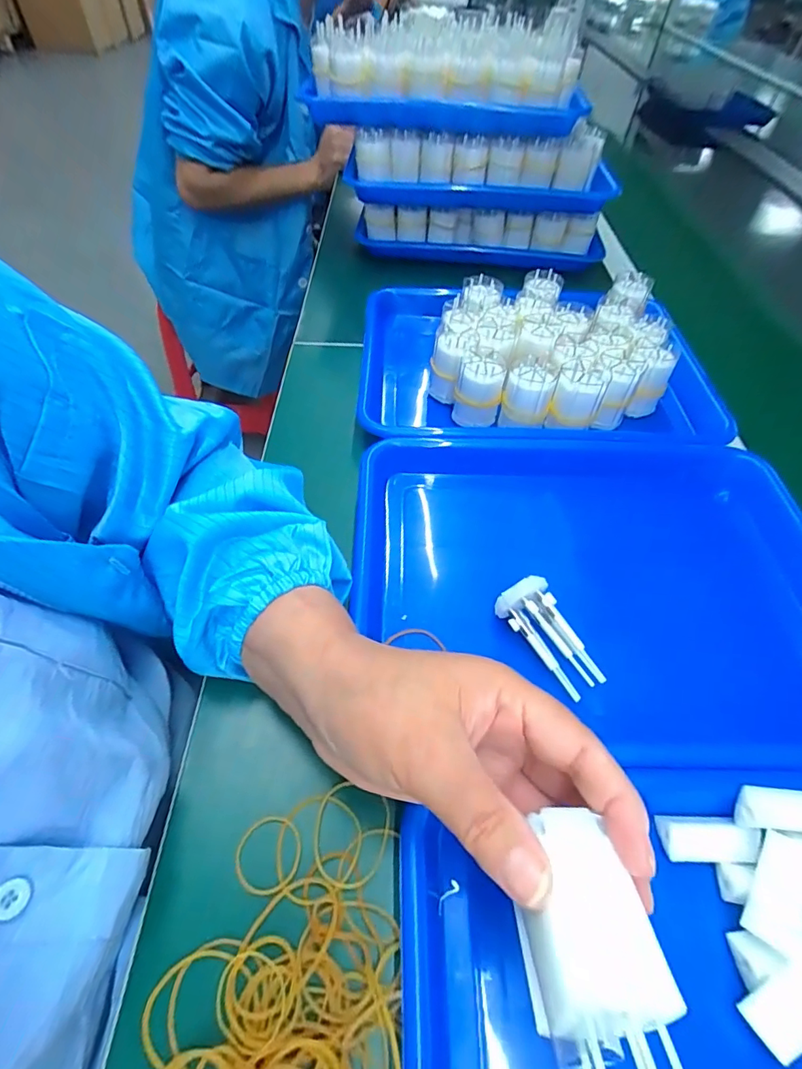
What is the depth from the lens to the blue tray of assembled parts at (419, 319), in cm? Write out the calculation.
Edge pixels: (357, 410), (734, 420)
Actual size across the view: about 36.7 cm
Apparent size = sqrt((734 - 357)^2 + (420 - 410)^2) = 377 px
Focal length: about 480 px
Distance = focal length * actual size / apparent size = 480 * 36.7 / 377 = 46.7 cm
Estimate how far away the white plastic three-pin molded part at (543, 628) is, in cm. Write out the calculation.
Edge pixels: (504, 591), (580, 700)
Actual size across the view: about 8.1 cm
Apparent size = sqrt((580 - 504)^2 + (700 - 591)^2) = 133 px
Distance = focal length * actual size / apparent size = 480 * 8.1 / 133 = 29.2 cm
